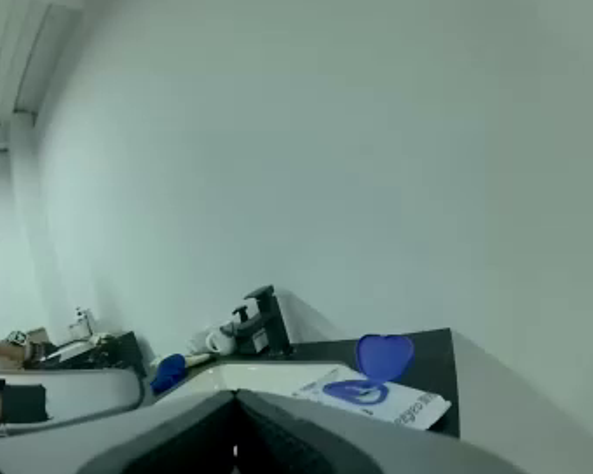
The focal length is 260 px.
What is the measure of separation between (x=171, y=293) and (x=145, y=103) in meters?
0.755

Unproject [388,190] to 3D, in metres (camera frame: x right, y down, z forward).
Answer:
(0.195, -0.098, 0.565)

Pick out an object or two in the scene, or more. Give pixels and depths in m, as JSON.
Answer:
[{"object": "pack", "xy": [377, 399], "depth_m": 0.326}]

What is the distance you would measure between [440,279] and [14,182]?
9.337ft

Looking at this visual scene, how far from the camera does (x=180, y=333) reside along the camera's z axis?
90.7cm

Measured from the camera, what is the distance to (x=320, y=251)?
25.37 inches

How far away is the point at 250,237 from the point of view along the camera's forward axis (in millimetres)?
725

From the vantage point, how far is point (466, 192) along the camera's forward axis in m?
0.500

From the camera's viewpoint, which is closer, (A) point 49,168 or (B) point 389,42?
(B) point 389,42

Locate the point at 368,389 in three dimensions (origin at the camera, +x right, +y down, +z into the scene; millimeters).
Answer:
(114, 219, 353)

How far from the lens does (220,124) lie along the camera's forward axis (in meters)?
0.725

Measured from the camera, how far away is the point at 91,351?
82.4cm

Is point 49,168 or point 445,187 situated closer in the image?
point 445,187

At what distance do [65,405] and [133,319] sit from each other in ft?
4.019

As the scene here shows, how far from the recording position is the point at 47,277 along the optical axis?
58.12 inches

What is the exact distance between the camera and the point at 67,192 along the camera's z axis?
4.211 feet

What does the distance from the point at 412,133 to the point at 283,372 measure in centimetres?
60.5

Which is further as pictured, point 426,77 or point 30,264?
point 30,264
